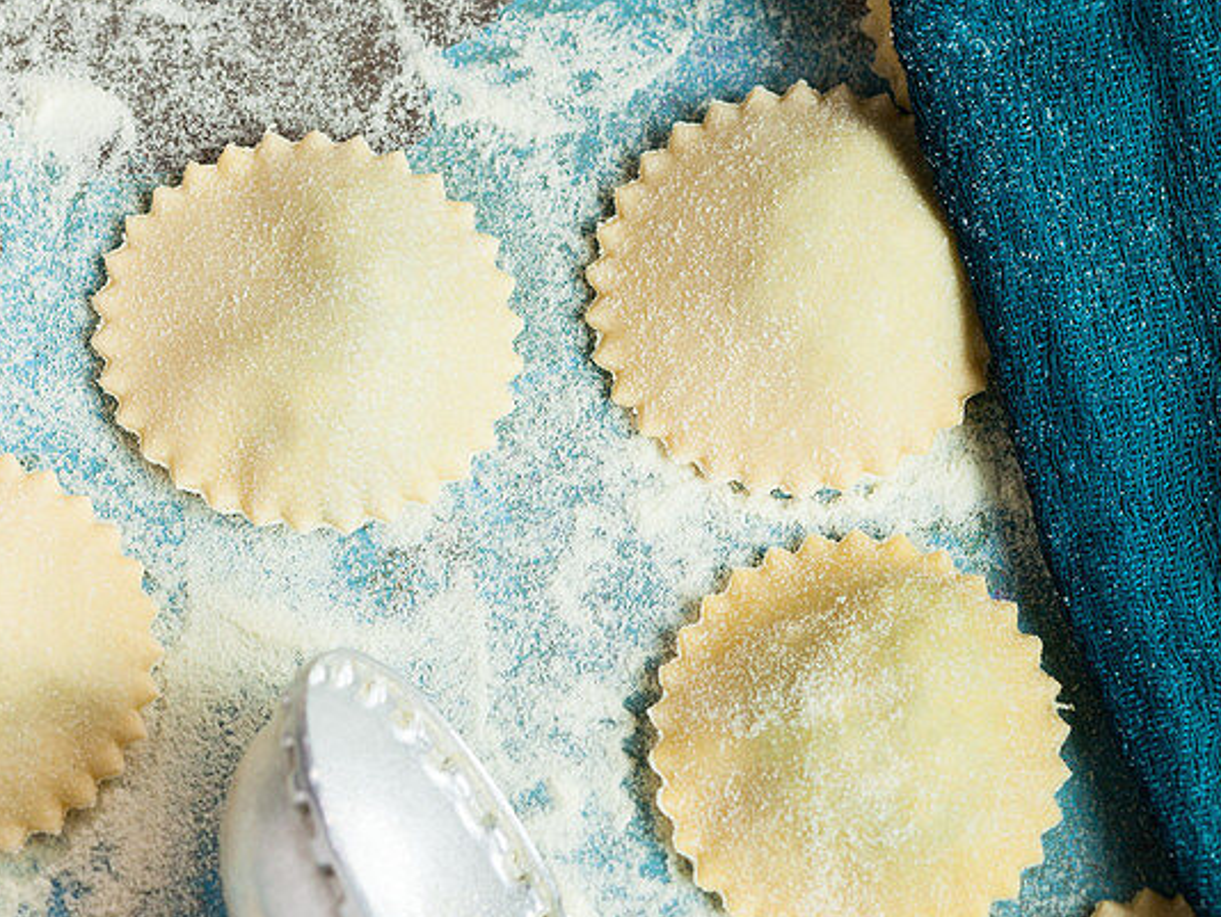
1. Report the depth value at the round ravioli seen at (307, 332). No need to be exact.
40 centimetres, roughly.
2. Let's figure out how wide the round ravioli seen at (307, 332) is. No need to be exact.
Maybe 6 centimetres.
